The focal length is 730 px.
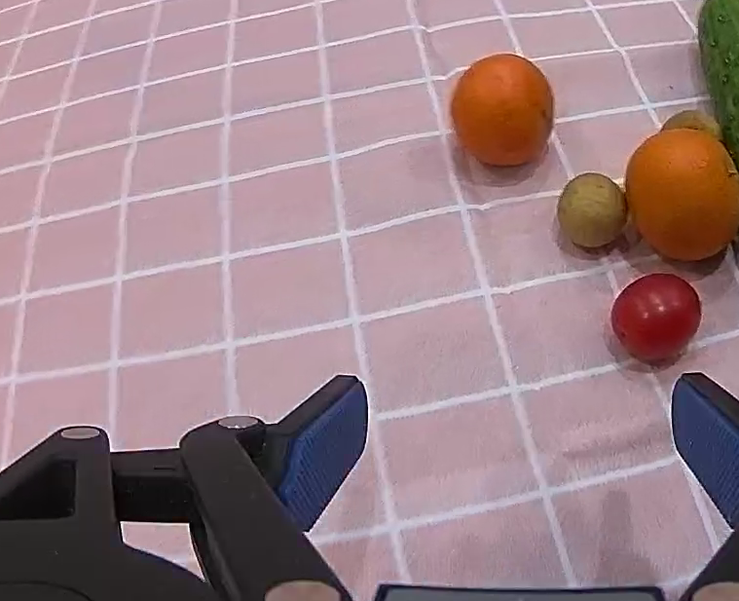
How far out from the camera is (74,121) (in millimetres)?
335

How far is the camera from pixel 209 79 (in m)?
0.34

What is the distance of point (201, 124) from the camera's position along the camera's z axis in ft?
1.04

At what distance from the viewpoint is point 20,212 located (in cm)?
30.7

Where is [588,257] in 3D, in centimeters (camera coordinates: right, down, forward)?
(7.9, -1.5, 25.4)

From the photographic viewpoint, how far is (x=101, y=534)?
0.08 meters

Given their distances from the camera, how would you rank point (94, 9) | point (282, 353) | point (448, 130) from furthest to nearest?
point (94, 9)
point (448, 130)
point (282, 353)

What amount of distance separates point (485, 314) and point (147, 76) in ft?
0.70

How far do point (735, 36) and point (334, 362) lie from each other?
0.21 metres

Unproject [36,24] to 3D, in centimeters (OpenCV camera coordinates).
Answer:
(-21.2, -15.7, 39.1)

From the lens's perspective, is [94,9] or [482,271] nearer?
[482,271]

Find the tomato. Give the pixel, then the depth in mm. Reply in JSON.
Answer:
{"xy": [654, 317], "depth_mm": 215}

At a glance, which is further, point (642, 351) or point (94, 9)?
point (94, 9)

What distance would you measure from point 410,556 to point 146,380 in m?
0.11

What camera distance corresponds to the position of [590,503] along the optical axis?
0.21 m

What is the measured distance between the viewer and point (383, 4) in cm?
34.8

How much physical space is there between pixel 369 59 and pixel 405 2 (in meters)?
0.05

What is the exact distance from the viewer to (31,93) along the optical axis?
354mm
